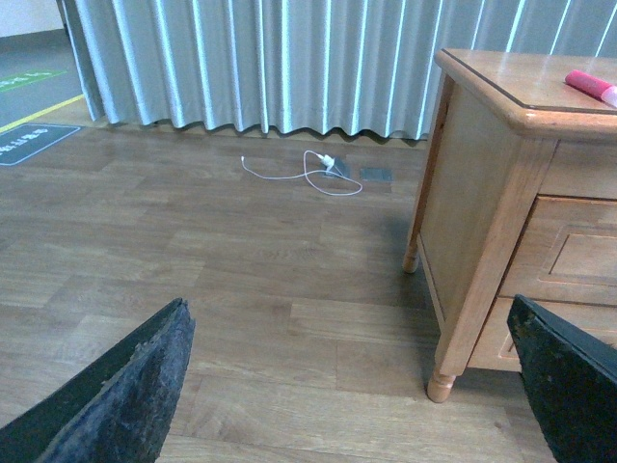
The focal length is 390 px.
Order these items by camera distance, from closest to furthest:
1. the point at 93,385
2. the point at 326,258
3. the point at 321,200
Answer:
the point at 93,385, the point at 326,258, the point at 321,200

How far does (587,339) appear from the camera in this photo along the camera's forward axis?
8.2cm

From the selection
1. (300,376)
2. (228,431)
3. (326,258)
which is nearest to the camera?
(228,431)

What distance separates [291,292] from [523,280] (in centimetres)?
53.2

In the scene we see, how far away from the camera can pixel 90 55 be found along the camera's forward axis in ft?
5.152

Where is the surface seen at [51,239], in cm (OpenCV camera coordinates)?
(-70.2, 0.7, 104.4)

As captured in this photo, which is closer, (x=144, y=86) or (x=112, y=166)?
(x=112, y=166)

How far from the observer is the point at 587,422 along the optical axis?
0.241ft

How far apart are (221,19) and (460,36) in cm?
93.3

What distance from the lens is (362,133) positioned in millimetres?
1857

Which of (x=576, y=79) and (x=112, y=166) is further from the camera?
(x=112, y=166)

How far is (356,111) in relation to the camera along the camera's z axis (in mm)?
1677

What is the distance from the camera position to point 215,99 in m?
1.678

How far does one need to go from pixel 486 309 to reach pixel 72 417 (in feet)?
1.801

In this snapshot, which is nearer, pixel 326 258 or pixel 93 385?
pixel 93 385

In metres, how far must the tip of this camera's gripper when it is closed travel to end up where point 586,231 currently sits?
0.477

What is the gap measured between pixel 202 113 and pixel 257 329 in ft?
3.981

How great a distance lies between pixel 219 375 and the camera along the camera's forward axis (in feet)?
2.345

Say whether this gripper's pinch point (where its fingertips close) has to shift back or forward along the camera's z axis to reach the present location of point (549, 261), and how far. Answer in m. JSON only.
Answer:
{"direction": "forward", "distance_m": 0.377}

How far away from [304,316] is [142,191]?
0.778 m

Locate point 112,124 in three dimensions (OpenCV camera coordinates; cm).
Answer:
(-92.8, -53.2, 181.1)

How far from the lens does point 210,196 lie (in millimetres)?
1281

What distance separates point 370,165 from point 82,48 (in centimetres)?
128.9

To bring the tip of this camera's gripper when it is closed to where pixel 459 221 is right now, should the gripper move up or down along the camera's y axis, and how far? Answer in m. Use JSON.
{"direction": "up", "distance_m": 0.045}

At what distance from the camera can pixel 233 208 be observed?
1.222m

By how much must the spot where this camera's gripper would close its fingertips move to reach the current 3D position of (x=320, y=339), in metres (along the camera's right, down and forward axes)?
(0.017, 0.190, 0.696)

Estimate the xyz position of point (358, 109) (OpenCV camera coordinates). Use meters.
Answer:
(0.219, -0.559, 1.685)
